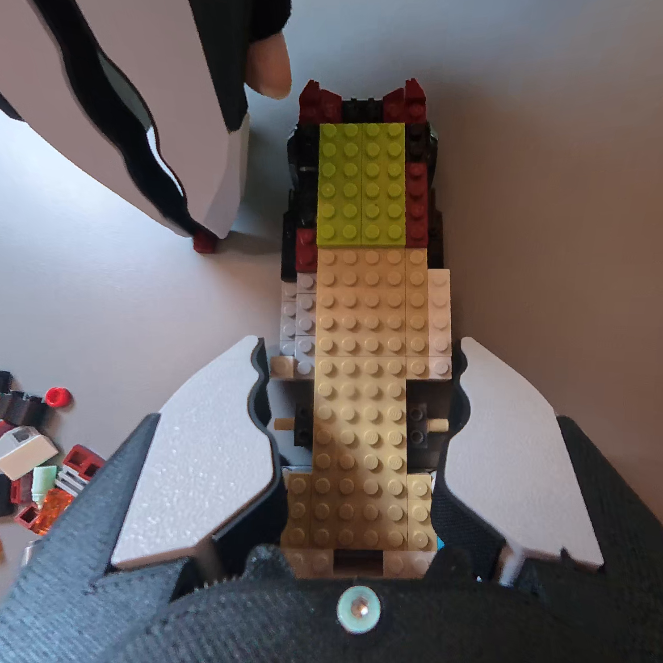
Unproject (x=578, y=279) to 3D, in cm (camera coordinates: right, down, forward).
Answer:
(10.3, -2.1, 14.3)

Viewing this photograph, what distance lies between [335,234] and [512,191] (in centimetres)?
8.3

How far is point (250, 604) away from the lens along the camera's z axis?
4.8 centimetres

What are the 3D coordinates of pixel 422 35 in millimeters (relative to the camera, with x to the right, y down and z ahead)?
(43, -135, 177)

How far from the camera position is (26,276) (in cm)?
17.1

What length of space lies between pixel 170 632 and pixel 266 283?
12.7cm

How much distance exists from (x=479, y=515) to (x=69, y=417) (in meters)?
0.162

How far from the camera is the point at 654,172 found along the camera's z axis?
0.149 meters

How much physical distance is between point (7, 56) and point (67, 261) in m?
0.082

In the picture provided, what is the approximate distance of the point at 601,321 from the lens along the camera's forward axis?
138mm

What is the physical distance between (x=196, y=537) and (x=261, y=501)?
12mm

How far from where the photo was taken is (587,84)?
16.2cm

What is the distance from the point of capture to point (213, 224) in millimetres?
148

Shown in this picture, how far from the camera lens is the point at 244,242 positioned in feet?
0.536

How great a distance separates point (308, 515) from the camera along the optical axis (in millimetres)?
115

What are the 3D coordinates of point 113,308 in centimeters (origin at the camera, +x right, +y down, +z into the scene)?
(-9.1, -0.8, 16.3)

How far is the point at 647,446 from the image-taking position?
0.125m
